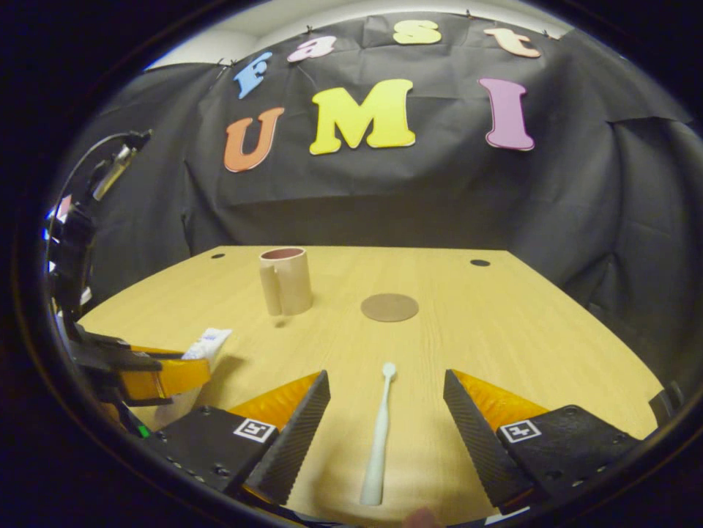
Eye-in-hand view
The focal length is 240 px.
<question>Guess how far the toothbrush seen at (380, 433) is from the lens.</question>
<answer>12.6cm</answer>
<question>Would point (443, 216) be farther from the viewpoint than point (321, 331)?</question>
<answer>yes</answer>
<question>Give me the range from the camera to point (384, 178).</question>
<answer>63.0cm</answer>
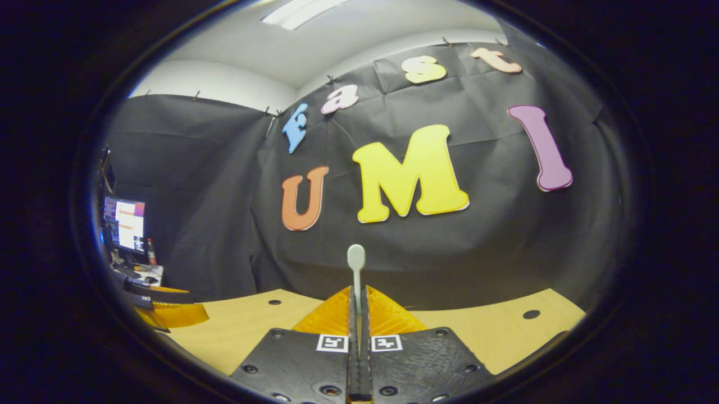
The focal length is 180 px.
<question>Guess how far the toothbrush seen at (356, 264) is from the lens.</question>
<answer>13.5cm</answer>
<question>Would point (391, 150) be farther from the viewpoint than point (274, 145)?</question>
<answer>no</answer>
<question>Give me the range from the camera to point (427, 303).</question>
<answer>40.7cm</answer>
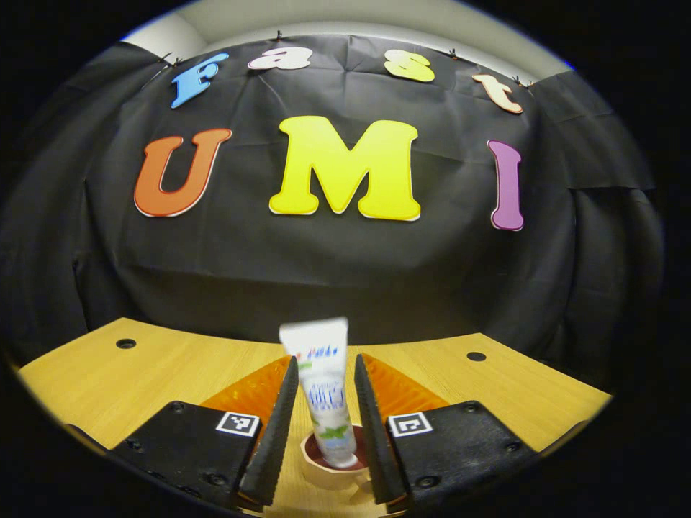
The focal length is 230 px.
<question>Guess how far the blurred toothpaste seen at (324, 393) is from the lens.</question>
<answer>12.2cm</answer>
<question>Give me the range from the camera to point (337, 121).</question>
<answer>45.7cm</answer>
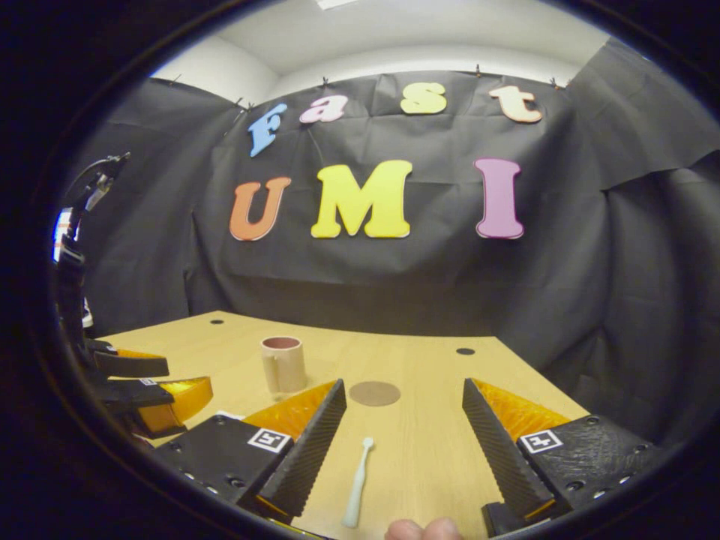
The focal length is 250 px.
<question>Guess how far the cup seen at (283, 362) is from the lens.</question>
<answer>33.0cm</answer>
<question>Give me the range from the camera to point (436, 185).</question>
<answer>70.2cm</answer>
